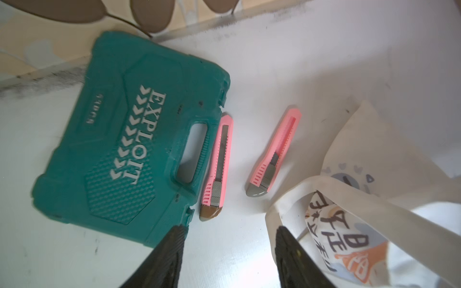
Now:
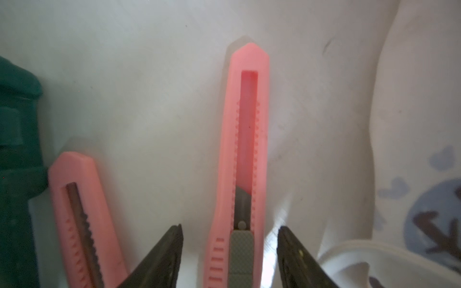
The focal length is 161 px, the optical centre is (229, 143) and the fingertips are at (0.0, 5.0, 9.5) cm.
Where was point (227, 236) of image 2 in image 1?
[267, 165]
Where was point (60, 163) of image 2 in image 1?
[225, 117]
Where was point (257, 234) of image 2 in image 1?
[277, 167]
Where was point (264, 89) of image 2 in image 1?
[296, 124]
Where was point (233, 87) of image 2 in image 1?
[286, 121]
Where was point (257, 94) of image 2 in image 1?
[293, 125]
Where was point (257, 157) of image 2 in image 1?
[286, 145]
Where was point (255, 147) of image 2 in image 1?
[286, 141]
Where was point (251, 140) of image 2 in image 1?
[285, 139]
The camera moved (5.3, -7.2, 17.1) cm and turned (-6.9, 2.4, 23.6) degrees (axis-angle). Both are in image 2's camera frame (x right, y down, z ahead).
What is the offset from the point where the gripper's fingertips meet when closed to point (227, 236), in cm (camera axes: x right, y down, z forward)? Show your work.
Same point in image 1: (267, 165)
Lens distortion: small
With the camera's turn undone = (267, 165) rotated by (6.9, -2.4, -23.6) degrees = (262, 130)
Shift in y = 130 - 236 = -106 px
Pixels from centre = 130 - 143 = -13 px
Depth = (focal length * move down - pixels from centre * move ahead) / shift = (161 * (-7.2) - (-13) * 17.1) / (-106) = (-1159.2 - (-222.3)) / (-106) = -936.9 / (-106) = 8.8 cm
Right of the camera: about -0.1 cm
Down from the camera: about 4.8 cm
Offset = (right, down, depth) - fingertips = (-0.1, 4.8, 8.8) - (0.0, 5.0, 9.5) = (-0.1, -0.2, -0.7) cm
Between the fingers? yes
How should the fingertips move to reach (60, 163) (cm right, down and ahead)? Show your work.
Same point in image 1: (225, 117)
Lens distortion: small
With the camera's turn undone = (225, 117) rotated by (6.9, -2.4, -23.6) degrees = (204, 102)
Shift in x = 204 - 60 = 144 px
Pixels from centre = 204 - 229 = -25 px
Depth = (focal length * move right - pixels from centre * move ahead) / shift = (161 * 5.3 - (-25) * 17.1) / 144 = (853.3 - (-427.5)) / 144 = 1280.8 / 144 = 8.9 cm
Right of the camera = (x - centre x) * depth / focal length = (60 - 229) * 8.9 / 161 = -9.3 cm
Down from the camera = (y - centre y) * depth / focal length = (163 - 143) * 8.9 / 161 = 1.1 cm
Offset = (right, down, depth) - fingertips = (-9.3, 1.1, 8.9) - (0.0, 5.0, 9.5) = (-9.3, -3.9, -0.6) cm
Between the fingers? no
